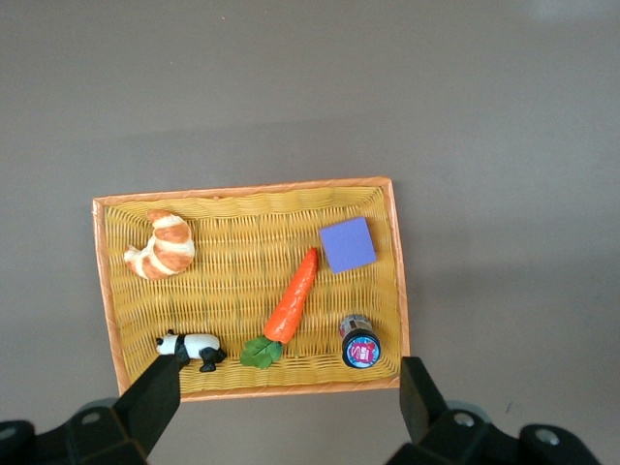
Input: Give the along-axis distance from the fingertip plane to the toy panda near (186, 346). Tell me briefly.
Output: Looks like 35.8 centimeters.
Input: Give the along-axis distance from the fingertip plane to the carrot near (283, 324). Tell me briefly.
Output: Looks like 35.0 centimeters.
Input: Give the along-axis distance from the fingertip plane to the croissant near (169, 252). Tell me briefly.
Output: Looks like 34.2 centimeters.
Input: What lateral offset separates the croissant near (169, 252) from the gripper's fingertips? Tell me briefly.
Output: Around 18.4 centimeters to the left.
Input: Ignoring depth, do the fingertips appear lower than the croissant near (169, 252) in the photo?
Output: Yes.
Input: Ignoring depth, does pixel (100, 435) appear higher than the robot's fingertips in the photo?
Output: No.
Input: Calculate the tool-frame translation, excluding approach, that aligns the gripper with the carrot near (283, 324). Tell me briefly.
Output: It's 3.2 centimeters to the left and 9.0 centimeters down.
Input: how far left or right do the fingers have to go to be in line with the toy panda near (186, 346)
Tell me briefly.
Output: Roughly 17.1 centimeters to the left.
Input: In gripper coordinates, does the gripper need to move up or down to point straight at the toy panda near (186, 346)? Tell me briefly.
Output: Go down.
